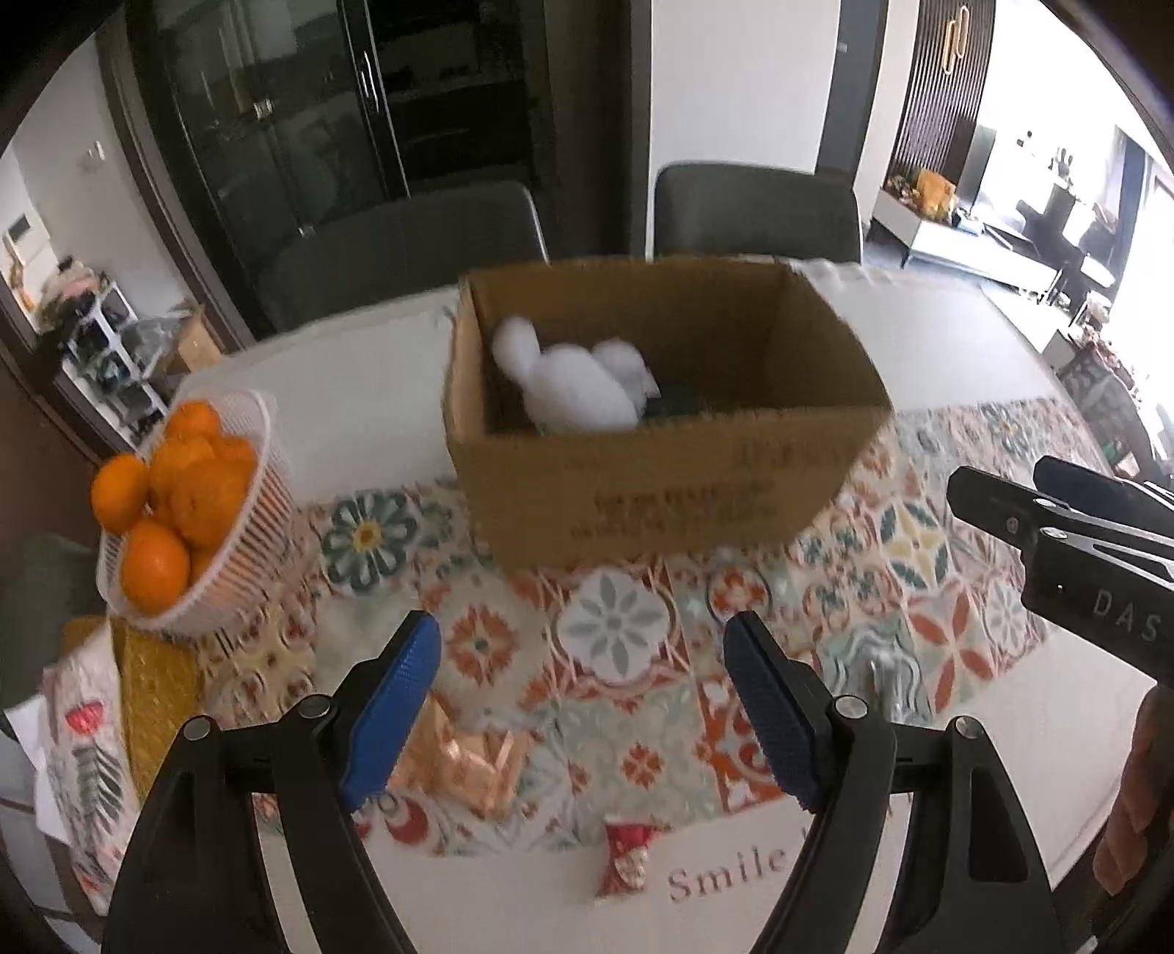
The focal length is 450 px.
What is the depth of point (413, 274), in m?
0.504
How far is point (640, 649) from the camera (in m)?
0.293
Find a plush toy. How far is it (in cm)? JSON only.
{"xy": [572, 389], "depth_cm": 26.8}
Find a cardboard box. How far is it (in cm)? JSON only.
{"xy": [748, 336], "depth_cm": 32.5}
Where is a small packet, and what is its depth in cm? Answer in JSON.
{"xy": [629, 839], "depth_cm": 21.4}
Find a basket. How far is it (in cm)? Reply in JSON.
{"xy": [230, 591], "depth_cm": 28.0}
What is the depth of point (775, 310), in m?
0.303
